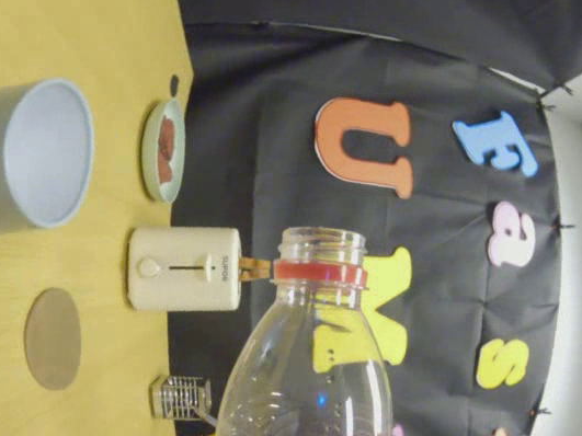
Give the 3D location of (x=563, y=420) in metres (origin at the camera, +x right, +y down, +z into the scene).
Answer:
(1.302, 0.971, 1.046)

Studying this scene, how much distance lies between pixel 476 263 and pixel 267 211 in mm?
670

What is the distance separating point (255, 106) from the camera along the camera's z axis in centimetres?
92.0

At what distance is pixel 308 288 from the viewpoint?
0.104m

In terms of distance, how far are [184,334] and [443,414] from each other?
0.845 m

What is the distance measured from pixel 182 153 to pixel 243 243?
0.279 metres

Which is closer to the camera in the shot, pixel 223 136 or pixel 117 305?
pixel 117 305

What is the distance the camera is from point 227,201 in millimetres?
849

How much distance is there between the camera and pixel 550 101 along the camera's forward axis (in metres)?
1.307

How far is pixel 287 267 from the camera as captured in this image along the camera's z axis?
0.107 meters

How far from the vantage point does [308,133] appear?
94.5 cm

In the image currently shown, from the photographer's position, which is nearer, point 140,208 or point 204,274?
point 204,274

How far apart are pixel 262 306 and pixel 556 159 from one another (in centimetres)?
144.1

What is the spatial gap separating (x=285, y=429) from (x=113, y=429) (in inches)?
13.66

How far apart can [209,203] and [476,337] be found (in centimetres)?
91.4

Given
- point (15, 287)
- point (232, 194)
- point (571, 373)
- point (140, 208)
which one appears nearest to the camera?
point (15, 287)

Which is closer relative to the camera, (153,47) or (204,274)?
(204,274)

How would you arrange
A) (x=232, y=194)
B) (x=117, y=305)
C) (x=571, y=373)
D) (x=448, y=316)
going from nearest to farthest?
(x=117, y=305), (x=232, y=194), (x=448, y=316), (x=571, y=373)

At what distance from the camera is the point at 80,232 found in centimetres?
31.5

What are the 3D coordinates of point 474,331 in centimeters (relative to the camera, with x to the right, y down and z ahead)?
(58.1, 38.0, 97.2)

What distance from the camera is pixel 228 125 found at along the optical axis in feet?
2.930

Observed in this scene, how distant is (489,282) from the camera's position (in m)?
1.018

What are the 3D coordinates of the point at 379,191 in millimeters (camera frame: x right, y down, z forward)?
(239, -91, 967)
